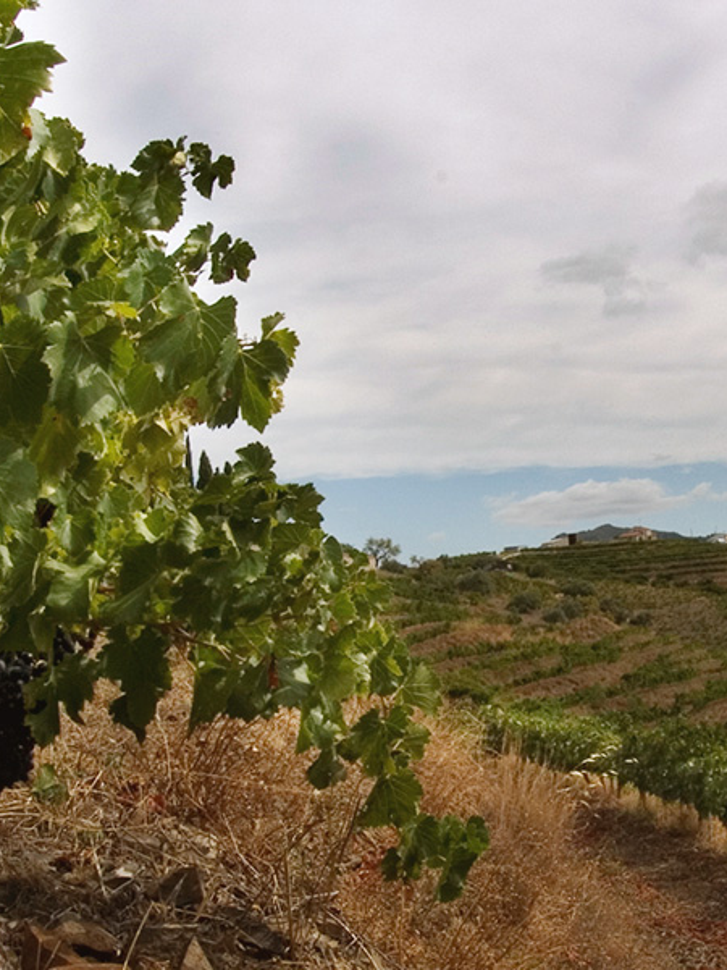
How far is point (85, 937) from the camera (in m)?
3.736
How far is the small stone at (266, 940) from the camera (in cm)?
437.9
